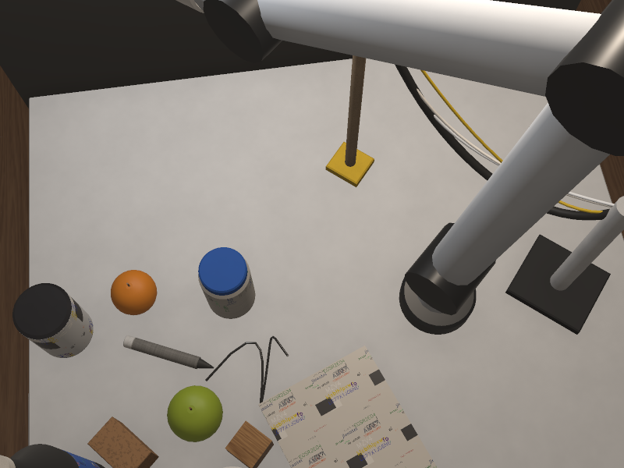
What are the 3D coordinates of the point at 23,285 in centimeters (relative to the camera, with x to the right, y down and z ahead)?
(-71.6, 12.7, 189.2)

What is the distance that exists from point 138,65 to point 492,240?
661mm

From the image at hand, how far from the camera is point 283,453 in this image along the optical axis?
3.268 ft

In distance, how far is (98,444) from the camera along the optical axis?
3.115ft

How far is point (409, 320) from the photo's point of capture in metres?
1.052

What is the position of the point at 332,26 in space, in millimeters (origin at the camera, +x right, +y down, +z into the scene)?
(18, -176, 649)

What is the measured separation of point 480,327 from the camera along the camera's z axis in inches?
41.67

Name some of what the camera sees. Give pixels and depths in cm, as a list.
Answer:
- jar (226,282): 96.2 cm
- box (122,447): 94.8 cm

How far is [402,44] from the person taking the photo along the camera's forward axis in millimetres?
598

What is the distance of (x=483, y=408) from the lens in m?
1.016

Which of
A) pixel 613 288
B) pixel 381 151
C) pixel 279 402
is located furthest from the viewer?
pixel 381 151

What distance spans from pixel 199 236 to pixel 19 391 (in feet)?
3.061

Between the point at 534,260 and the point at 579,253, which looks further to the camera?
the point at 534,260

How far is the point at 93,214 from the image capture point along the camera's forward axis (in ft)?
3.697

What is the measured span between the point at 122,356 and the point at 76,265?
0.155 meters

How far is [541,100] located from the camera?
119.6 centimetres

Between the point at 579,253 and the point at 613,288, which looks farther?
the point at 613,288

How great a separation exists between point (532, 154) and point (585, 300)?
524mm
